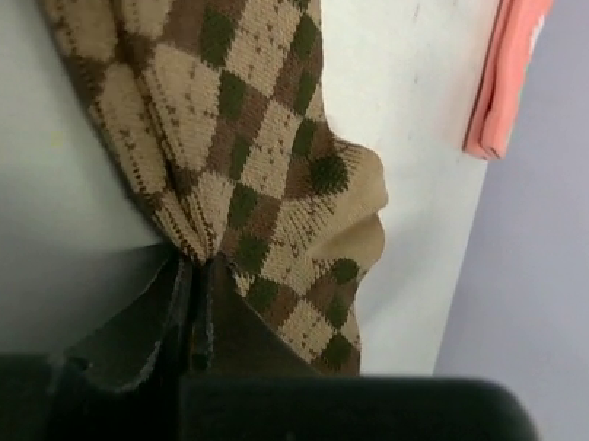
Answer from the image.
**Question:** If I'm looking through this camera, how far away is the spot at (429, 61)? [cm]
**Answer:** around 29.8 cm

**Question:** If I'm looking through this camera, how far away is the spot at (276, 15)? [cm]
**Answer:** around 14.5 cm

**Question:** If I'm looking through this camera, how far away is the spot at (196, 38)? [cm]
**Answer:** around 11.9 cm

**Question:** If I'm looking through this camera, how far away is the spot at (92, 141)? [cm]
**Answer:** around 11.2 cm

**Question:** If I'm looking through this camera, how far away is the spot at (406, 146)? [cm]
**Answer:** around 30.2 cm

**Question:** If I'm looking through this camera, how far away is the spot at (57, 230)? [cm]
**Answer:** around 11.0 cm

